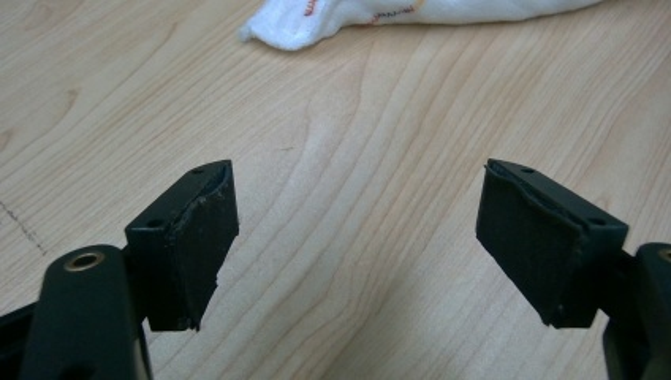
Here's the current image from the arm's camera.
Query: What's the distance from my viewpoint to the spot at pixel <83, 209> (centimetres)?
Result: 14.3 cm.
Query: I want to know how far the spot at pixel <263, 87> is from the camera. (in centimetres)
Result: 17.4 cm.
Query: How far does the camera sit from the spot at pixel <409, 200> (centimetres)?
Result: 14.7 cm.
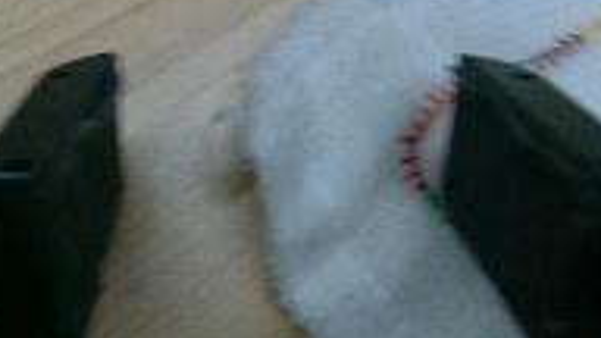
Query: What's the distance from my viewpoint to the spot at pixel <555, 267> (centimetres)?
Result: 7.6 cm.
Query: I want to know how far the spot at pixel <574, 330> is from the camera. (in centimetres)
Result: 7.8 cm.
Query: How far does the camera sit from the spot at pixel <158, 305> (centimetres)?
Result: 10.0 cm.
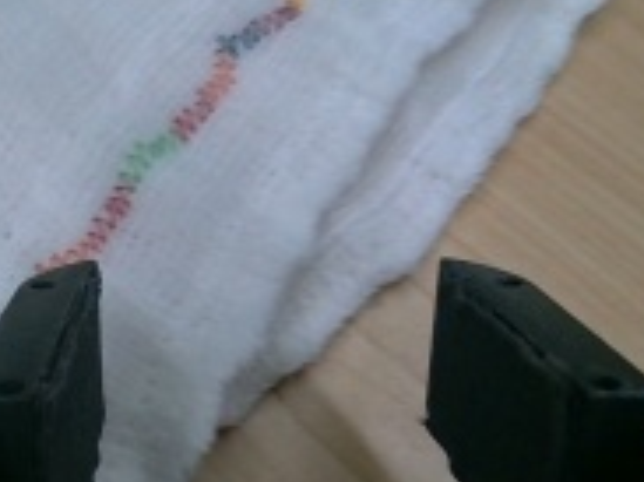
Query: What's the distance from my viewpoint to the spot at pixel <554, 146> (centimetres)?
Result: 16.1 cm.
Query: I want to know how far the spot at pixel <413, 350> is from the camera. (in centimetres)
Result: 13.2 cm.
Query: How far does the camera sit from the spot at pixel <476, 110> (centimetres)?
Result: 16.0 cm.
